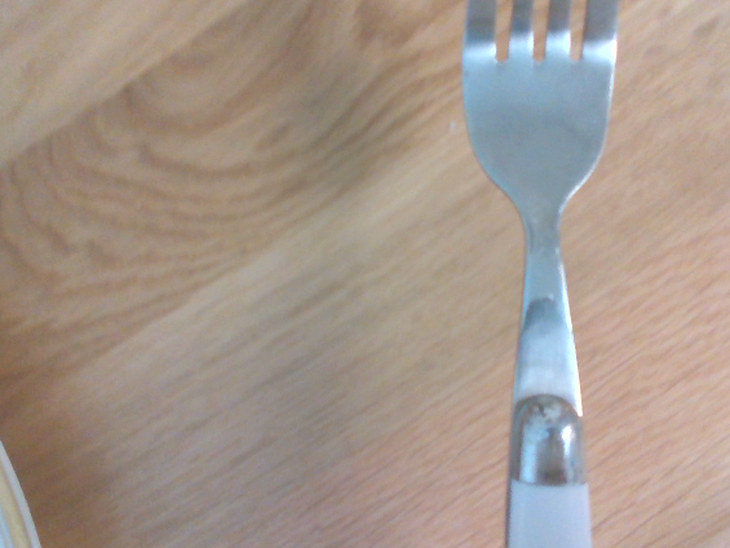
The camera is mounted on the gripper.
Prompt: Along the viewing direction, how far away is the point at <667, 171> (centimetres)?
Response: About 18.4 centimetres.

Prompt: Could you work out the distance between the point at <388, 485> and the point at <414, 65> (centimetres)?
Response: Looks like 9.9 centimetres.

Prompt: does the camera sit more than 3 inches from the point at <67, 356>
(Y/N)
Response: Y

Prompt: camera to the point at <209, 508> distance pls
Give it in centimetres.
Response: Looks like 18.5 centimetres.

